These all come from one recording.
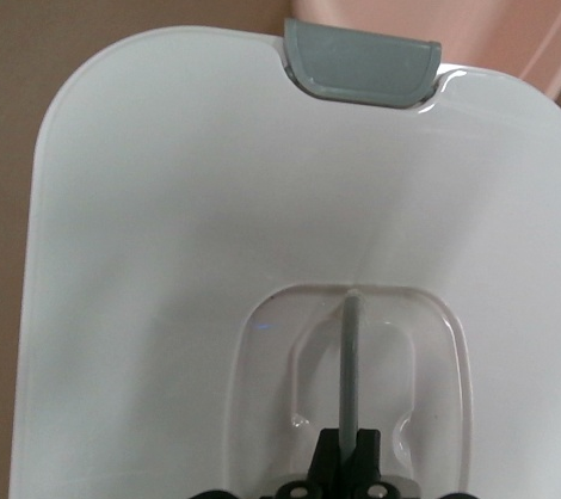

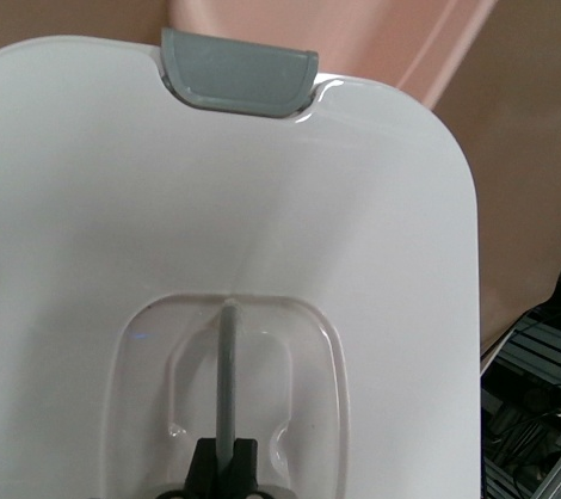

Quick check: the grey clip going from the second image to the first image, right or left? right
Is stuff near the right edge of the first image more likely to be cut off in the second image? no
